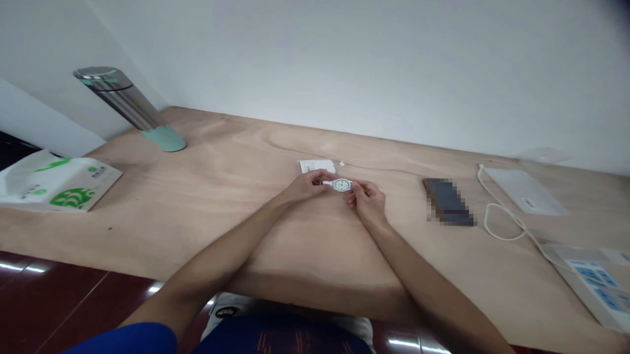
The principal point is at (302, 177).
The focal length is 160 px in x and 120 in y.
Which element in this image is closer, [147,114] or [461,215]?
[147,114]

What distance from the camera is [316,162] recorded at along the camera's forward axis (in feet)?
1.444

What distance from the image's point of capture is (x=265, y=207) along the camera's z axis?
296 mm

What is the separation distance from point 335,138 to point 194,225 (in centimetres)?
50.0

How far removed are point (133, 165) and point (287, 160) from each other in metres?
0.393

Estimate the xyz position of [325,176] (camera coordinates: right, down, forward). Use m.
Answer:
(0.056, -0.002, 0.378)

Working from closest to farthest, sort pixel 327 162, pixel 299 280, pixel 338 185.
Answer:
pixel 299 280 → pixel 338 185 → pixel 327 162

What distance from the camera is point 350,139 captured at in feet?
1.761

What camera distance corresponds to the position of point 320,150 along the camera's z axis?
1.601 ft

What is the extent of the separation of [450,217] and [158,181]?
708 mm

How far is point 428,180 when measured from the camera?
1.428ft

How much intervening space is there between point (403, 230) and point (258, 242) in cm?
31.6

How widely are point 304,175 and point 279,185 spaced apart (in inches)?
3.45

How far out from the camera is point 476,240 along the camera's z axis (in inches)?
13.73

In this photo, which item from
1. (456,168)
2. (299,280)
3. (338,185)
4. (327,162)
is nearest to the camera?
(299,280)

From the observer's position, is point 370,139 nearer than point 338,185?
No

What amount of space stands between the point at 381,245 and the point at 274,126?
0.541 metres

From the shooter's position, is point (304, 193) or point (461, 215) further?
point (461, 215)

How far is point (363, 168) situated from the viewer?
46.0cm

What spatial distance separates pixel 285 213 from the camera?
345 mm

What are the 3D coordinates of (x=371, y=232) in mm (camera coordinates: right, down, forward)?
(140, 147, 316)

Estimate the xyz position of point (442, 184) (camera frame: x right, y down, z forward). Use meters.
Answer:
(0.379, 0.025, 0.419)

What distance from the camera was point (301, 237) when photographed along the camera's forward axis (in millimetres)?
316
